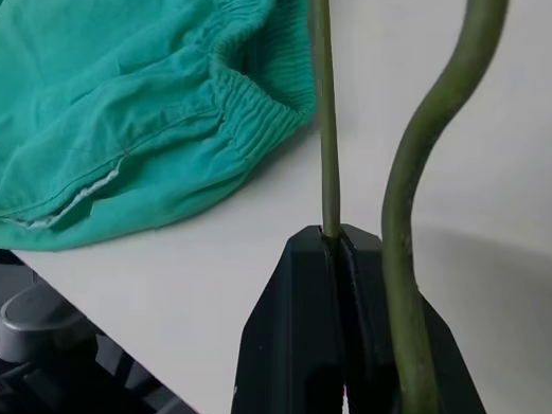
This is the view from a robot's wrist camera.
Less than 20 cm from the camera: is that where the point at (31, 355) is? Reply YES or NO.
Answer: NO
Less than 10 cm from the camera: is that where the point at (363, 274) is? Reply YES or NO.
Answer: YES
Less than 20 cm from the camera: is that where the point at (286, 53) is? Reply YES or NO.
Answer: YES
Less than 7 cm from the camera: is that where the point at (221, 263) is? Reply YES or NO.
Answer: NO
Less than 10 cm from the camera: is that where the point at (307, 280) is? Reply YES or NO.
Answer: YES
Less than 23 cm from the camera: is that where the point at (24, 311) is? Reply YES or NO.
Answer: NO
